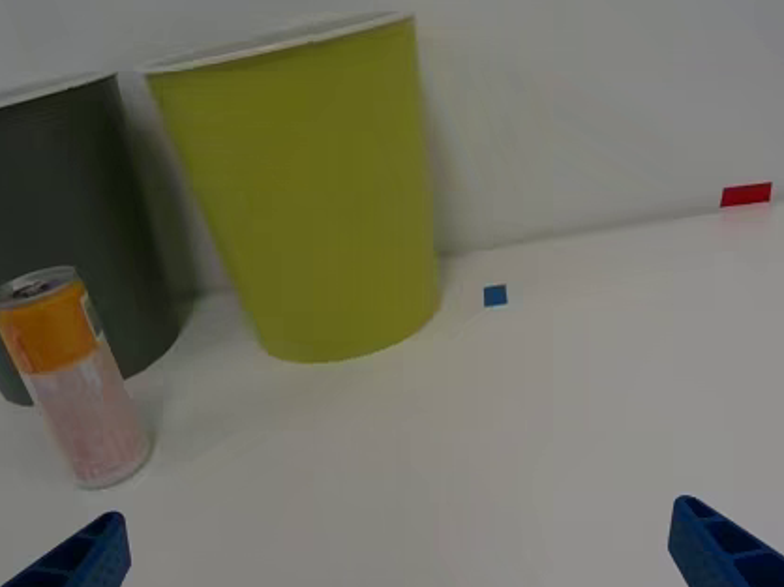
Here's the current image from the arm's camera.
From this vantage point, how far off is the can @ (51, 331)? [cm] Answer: 41.7
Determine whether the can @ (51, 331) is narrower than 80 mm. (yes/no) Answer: Yes.
